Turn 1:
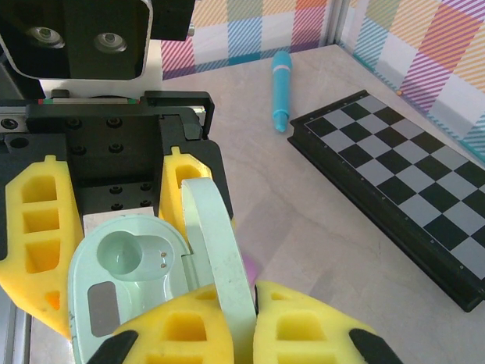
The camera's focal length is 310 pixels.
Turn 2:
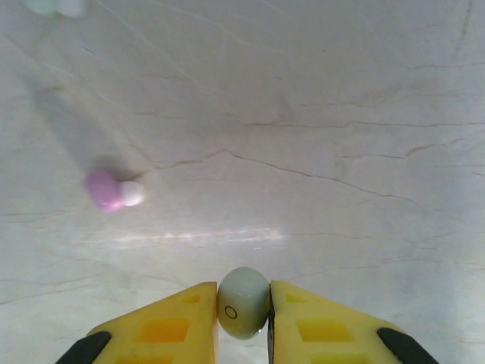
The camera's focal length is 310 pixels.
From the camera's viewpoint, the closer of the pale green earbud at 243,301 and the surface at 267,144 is the pale green earbud at 243,301.
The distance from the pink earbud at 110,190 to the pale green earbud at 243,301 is 0.092 m.
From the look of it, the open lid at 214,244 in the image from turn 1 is 0.075 m from the camera.
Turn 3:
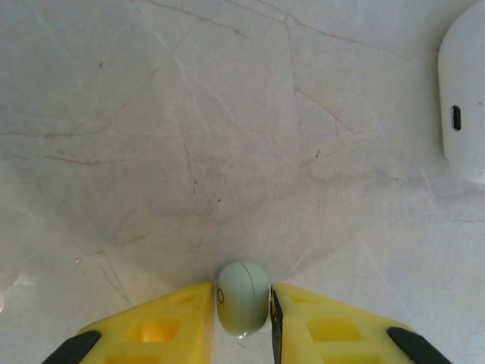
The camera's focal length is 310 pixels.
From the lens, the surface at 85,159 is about 0.070 m away.
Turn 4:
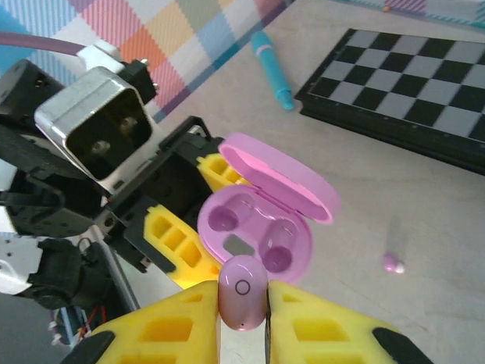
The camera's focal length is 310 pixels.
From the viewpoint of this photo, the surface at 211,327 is 0.065 m away.
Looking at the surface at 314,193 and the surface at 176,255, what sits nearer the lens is the surface at 314,193.
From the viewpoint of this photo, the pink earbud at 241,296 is 0.087 m away.
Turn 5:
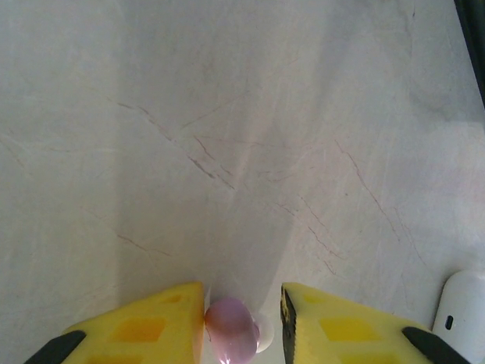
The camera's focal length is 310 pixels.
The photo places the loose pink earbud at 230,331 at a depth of 0.090 m.
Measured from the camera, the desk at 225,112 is 0.087 m away.
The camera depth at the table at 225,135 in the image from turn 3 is 0.081 m.
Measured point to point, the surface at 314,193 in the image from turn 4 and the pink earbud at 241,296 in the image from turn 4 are 0.047 m apart.
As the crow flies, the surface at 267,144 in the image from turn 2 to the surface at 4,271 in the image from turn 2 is 0.164 m.
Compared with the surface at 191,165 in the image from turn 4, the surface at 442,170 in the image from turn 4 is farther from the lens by 0.229 m.
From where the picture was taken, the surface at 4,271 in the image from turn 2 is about 0.171 m away.
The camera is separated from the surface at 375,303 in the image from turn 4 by 0.366 m.
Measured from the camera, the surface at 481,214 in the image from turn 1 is 0.406 m away.
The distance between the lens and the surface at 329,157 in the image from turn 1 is 0.478 m.
